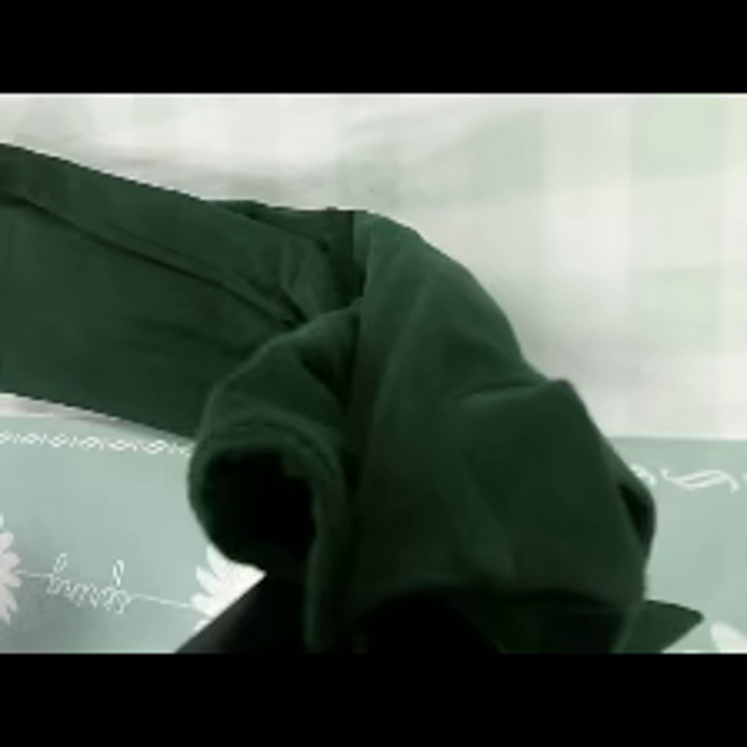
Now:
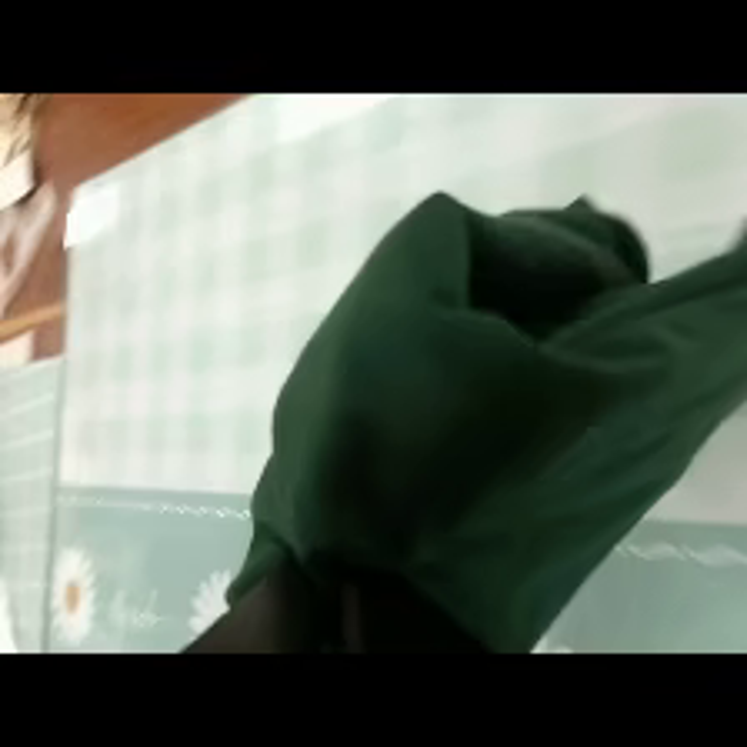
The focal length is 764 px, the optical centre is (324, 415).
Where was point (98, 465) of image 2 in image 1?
out of view
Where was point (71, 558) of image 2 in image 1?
out of view
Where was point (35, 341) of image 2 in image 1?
out of view
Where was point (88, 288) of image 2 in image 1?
out of view
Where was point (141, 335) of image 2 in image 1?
out of view
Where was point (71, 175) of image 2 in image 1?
out of view
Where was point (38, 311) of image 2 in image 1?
out of view
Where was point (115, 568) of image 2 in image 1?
out of view
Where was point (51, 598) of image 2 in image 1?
out of view
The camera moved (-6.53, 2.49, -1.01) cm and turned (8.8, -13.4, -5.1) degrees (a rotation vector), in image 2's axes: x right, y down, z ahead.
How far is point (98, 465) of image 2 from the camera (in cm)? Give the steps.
Same point in image 1: out of view, so can't triangulate
Depth: about 90.1 cm
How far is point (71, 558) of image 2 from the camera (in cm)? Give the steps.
Same point in image 1: out of view, so can't triangulate
Depth: about 94.4 cm
